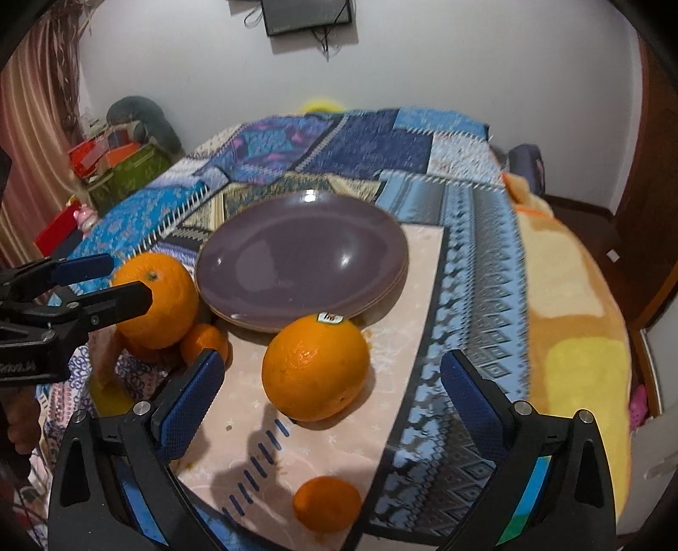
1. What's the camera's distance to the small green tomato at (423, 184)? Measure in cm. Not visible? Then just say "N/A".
N/A
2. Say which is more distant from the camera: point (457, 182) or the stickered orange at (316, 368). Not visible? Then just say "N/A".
point (457, 182)
